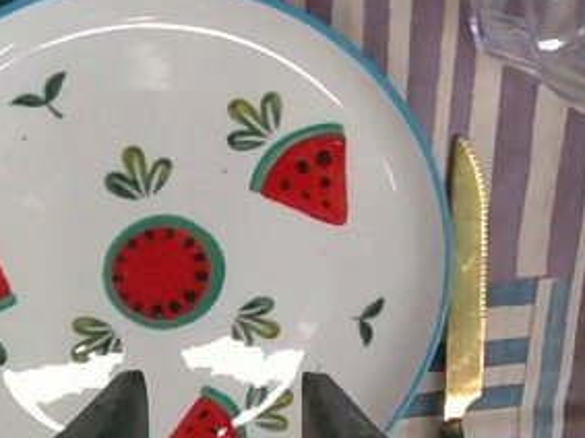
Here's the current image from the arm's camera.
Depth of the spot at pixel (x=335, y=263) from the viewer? 11.4 in.
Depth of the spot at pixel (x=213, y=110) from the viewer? 10.4 in.
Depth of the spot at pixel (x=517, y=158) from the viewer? 12.0 in.
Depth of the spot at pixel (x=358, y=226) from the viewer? 11.3 in.
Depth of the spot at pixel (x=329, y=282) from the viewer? 11.5 in.
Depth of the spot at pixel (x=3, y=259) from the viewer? 10.3 in.
